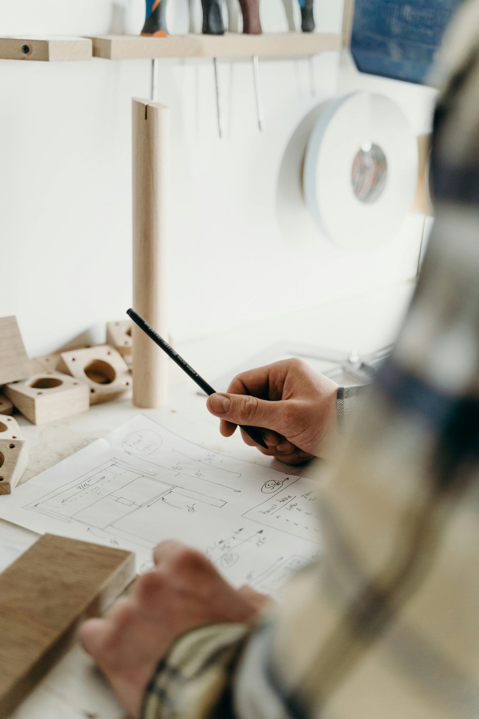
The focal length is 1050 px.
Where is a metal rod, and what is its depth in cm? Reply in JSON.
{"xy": [218, 96], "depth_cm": 133.6}
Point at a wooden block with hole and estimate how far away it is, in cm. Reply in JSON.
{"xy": [49, 396], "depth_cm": 115.6}
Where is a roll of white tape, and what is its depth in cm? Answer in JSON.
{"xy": [360, 170], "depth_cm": 155.3}
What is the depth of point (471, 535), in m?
0.668
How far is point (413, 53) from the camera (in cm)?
151.3
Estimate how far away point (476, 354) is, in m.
0.661
